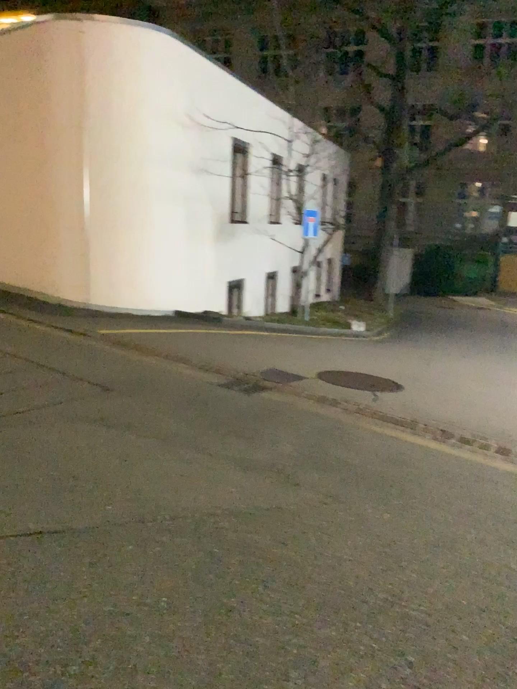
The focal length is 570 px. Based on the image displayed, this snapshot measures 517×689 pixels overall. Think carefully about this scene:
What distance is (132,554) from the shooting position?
9.16 feet

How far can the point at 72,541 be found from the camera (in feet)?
9.39

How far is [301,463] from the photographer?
13.4ft

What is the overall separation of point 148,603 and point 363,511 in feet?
4.84

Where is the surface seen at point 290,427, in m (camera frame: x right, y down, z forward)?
(0.28, 0.76, 4.80)

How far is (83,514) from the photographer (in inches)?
123

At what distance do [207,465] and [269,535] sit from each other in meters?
0.95

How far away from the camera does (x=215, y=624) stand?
2369 mm

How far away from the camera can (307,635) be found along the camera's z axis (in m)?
2.35

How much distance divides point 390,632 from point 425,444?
7.87 ft

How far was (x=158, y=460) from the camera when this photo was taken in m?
3.93

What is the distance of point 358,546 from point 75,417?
2.56 m

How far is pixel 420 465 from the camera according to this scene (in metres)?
4.20

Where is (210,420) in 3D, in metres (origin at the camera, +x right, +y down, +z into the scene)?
(-0.40, 0.70, 4.82)

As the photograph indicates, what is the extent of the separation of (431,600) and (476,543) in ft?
2.21

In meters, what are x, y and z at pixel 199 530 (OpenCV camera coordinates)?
(-0.31, 1.04, 3.07)

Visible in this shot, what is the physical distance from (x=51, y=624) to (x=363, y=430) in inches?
122

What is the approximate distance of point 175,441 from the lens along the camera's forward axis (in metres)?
4.29
